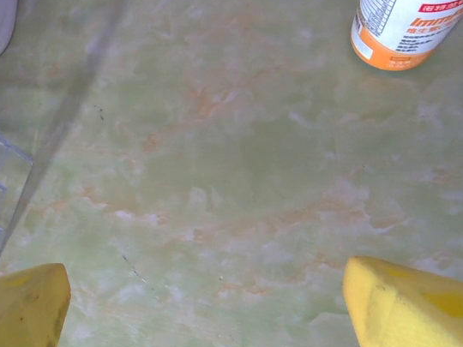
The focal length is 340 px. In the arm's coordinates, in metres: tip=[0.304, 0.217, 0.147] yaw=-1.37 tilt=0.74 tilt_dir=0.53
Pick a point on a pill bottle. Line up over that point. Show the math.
Pill bottle: at (411, 8)
Going straight down, the gripper lands at: (265, 252)
Error right in the picture ~ 0.085 m
Error up in the picture ~ 0.111 m
Picture right, in the arm's axes = (cos(yaw), sin(yaw)) = (cos(-1.37), sin(-1.37)) = (0.199, -0.980)
Picture up, in the arm's axes = (-sin(yaw), cos(yaw)) = (0.980, 0.199)
Move = error right * picture right + error up * picture up = 0.085 * (0.199, -0.980) + 0.111 * (0.980, 0.199) = (0.126, -0.061) m
Target = tip + move = (0.304, 0.217) + (0.126, -0.061) = (0.430, 0.156) m
Distance to move = sqrt(0.126**2 + (-0.061)**2) = 0.140 m
Already lined up (within 0.02 m)? 0.140 >= 0.02, so no
